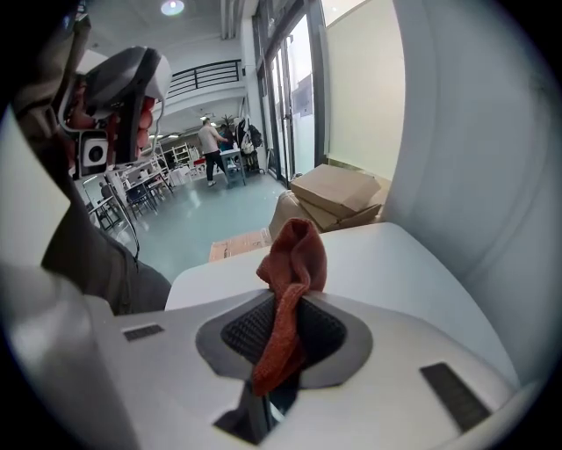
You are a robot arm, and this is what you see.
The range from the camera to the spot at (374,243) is 28 cm.
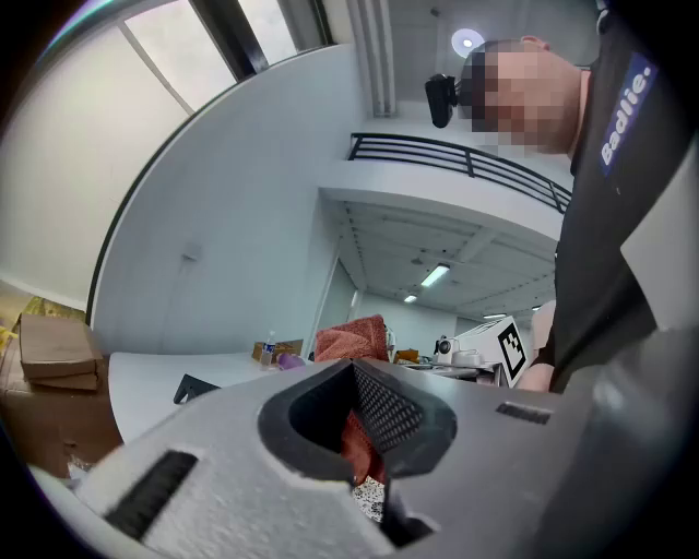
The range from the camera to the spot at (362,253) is 356 cm.
